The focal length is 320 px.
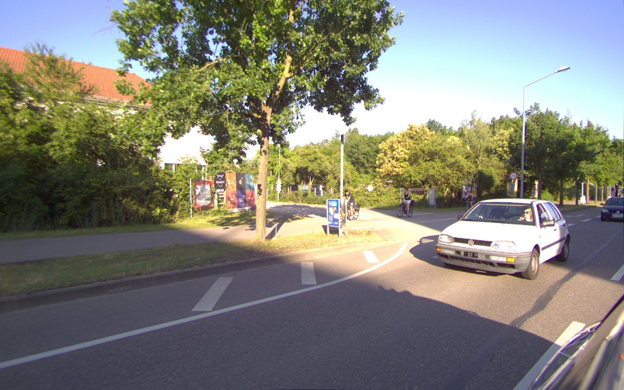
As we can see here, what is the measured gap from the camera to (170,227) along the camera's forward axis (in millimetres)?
11929

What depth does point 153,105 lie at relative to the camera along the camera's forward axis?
6736 mm

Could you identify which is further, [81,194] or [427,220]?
[427,220]

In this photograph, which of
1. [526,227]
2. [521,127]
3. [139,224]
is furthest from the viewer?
[521,127]

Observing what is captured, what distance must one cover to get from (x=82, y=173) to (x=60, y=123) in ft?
7.04

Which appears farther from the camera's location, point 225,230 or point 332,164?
point 332,164

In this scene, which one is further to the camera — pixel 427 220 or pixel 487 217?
pixel 427 220

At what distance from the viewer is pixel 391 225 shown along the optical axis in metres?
14.3

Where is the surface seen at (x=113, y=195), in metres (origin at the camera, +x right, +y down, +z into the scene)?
(-7.89, 0.18, 13.12)

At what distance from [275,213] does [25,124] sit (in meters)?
13.0

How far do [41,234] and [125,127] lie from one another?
5735 mm

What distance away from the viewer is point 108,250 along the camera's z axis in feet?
24.9

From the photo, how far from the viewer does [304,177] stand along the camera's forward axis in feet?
136

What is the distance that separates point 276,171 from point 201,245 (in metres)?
35.5

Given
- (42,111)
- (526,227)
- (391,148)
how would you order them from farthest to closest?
(391,148), (42,111), (526,227)

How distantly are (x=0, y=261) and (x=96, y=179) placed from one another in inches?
260

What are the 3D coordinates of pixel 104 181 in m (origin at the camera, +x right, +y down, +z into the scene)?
(-7.89, -0.38, 12.50)

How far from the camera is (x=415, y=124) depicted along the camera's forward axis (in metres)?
36.0

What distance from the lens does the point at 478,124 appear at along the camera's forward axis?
187 feet

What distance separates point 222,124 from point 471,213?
6.27m

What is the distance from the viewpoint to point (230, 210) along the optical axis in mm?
20262

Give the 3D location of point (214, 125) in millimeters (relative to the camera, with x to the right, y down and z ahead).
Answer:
(-2378, -1601, 8218)

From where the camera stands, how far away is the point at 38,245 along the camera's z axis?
313 inches
